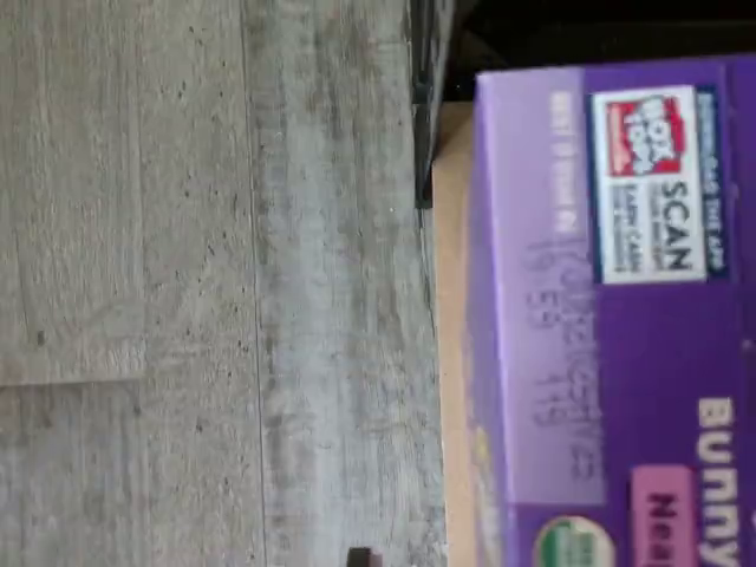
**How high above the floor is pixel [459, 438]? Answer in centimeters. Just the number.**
7.3

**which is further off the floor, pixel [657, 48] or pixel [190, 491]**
pixel [657, 48]

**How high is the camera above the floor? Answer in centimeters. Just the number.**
36.6

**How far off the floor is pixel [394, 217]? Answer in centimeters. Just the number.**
0.0

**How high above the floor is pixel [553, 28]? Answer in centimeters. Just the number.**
13.5

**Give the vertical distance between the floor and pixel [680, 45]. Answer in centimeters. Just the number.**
13.7

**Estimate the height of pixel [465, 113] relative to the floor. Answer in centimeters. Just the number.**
7.4

